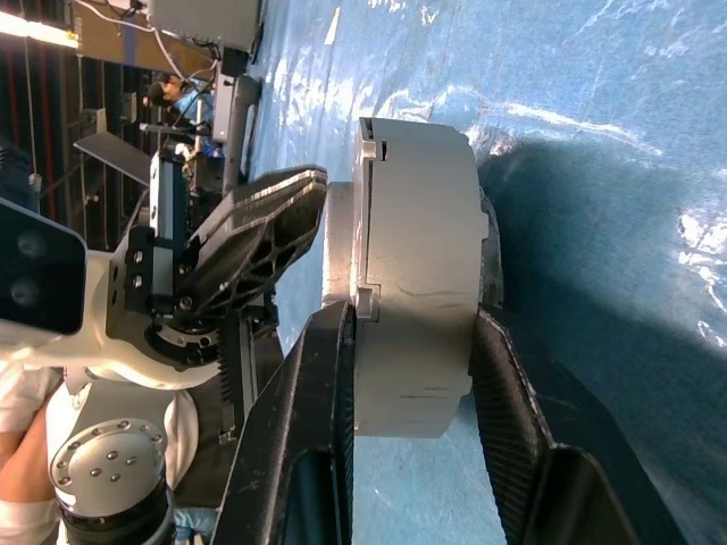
How far is pixel (349, 313) from the cylinder at (414, 284) (centimeters)?
1.4 cm.
Measure pixel (109, 368) to pixel (680, 387), straight line. Answer in centimeters.
17.7 cm.
Is the cylinder at (414, 284) more than 3.8 cm from where the picture was taken? True or false?
True.
How far does pixel (109, 368) lie from the point of view of this shot (centimeters)?
16.8 cm.
If you stretched a string from pixel (319, 414) straight to pixel (593, 199), how long would it be (centimeters)?
7.5 cm.
